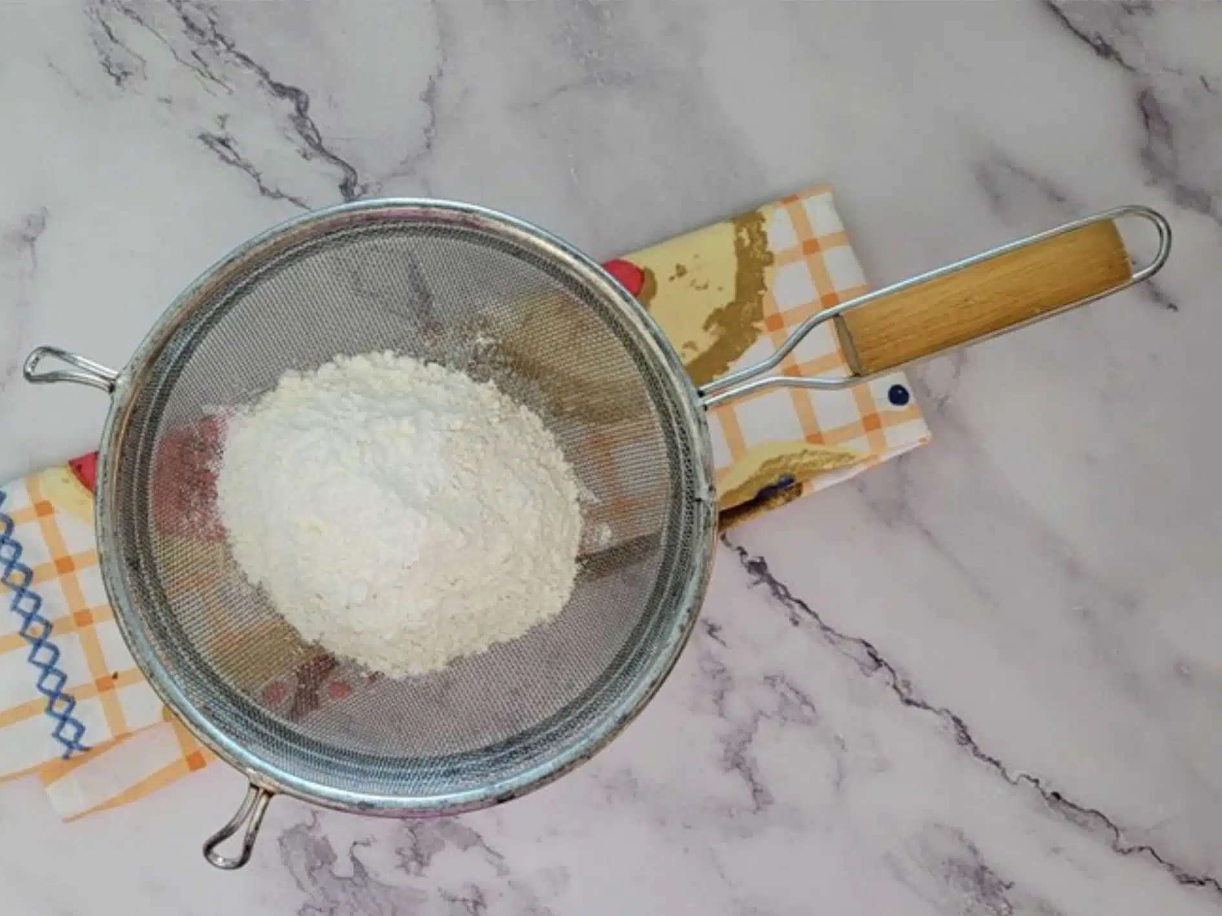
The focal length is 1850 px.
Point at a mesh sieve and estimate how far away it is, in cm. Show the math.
Pixel: (550, 372)
Endpoints: (117, 619), (1161, 225)
Size in the image = √((1161 - 117)² + (619 - 225)²) = 1116 px
Physical size ≈ 40.1 cm
Distance from the camera = focal length · physical size / size in the image = 1850 · 40.1 / 1116 = 66.5 cm
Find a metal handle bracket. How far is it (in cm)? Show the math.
Pixel: (803, 330)
Endpoints: (697, 395), (1170, 228)
Size in the image = √((1170 - 697)² + (395 - 228)²) = 502 px
Physical size ≈ 16.7 cm
Distance from the camera = focal length · physical size / size in the image = 1850 · 16.7 / 502 = 61.5 cm
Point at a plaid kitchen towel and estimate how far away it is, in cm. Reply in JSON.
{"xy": [80, 667], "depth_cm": 69.4}
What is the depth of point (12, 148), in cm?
71.7
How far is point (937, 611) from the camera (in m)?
0.727
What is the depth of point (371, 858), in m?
0.727
